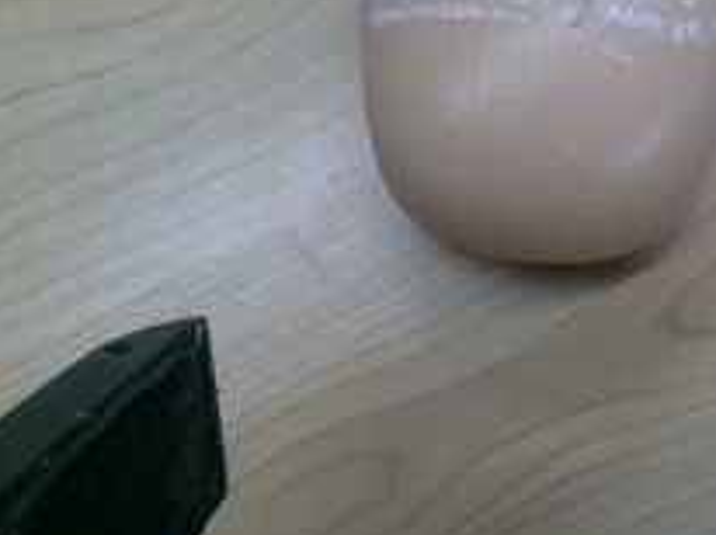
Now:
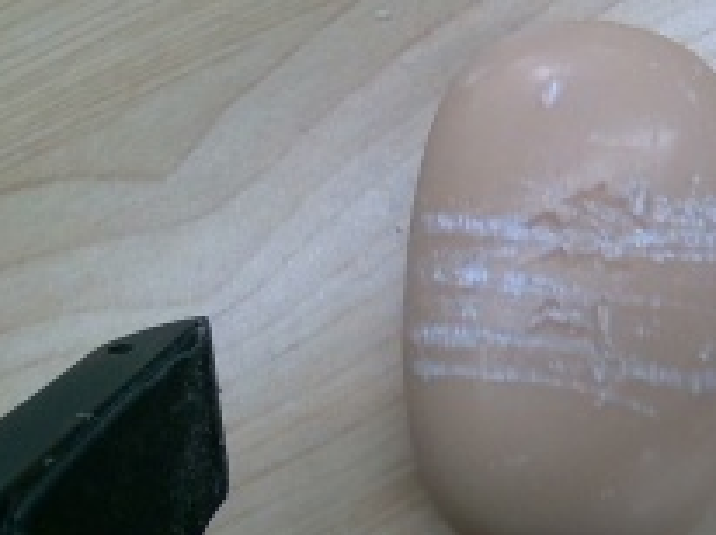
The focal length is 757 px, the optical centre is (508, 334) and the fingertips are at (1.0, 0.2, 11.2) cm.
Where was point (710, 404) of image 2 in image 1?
[695, 57]
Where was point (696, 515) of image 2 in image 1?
[677, 228]
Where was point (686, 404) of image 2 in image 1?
[667, 54]
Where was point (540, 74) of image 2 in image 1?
out of view
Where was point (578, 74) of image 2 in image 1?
out of view
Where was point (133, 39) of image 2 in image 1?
out of view
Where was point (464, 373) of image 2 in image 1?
[421, 14]
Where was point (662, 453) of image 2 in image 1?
[637, 106]
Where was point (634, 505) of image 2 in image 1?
[603, 162]
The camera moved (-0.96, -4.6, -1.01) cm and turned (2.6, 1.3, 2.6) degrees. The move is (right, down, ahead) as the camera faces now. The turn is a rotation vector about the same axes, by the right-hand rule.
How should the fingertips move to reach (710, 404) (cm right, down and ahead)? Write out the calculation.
Same point in image 1: (695, 57)
Lens distortion: small
Corrected for the turn = (695, 57) rotated by (-2.6, -1.3, -2.6) degrees = (662, 89)
Parallax in y = 89 − 404 = -315 px
Pixels from centre = 89 − 334 = -245 px
Depth = (focal length × move down − pixels from centre × move ahead) ÷ parallax = (757 × (-4.6) − (-245) × (-1.01)) ÷ (-315) = (-3482.2 − 247.45) ÷ (-315) = -3729.65 ÷ (-315) = 11.8 cm
Right of the camera = (x − centre x) × depth ÷ focal length = (710 − 508) × 11.8 ÷ 757 = 3.1 cm
Down from the camera = (y − centre y) × depth ÷ focal length = (404 − 334) × 11.8 ÷ 757 = 1.1 cm
Offset = (right, down, depth) − fingertips = (3.1, 1.1, 11.8) − (1.0, 0.2, 11.2) = (2.1, 0.9, 0.6) cm
Is that point where the fingertips would close? maybe
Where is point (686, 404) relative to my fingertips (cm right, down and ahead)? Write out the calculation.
Same point in image 1: (667, 54)
Lens distortion: small
Corrected for the turn = (667, 54) rotated by (-2.6, -1.3, -2.6) degrees = (635, 87)
Parallax in y = 87 − 404 = -317 px
Pixels from centre = 87 − 334 = -247 px
Depth = (focal length × move down − pixels from centre × move ahead) ÷ parallax = (757 × (-4.6) − (-247) × (-1.01)) ÷ (-317) = (-3482.2 − 249.47) ÷ (-317) = -3731.67 ÷ (-317) = 11.8 cm
Right of the camera = (x − centre x) × depth ÷ focal length = (686 − 508) × 11.8 ÷ 757 = 2.8 cm
Down from the camera = (y − centre y) × depth ÷ focal length = (404 − 334) × 11.8 ÷ 757 = 1.1 cm
Offset = (right, down, depth) − fingertips = (2.8, 1.1, 11.8) − (1.0, 0.2, 11.2) = (1.8, 0.9, 0.6) cm
Is that point where the fingertips would close? maybe
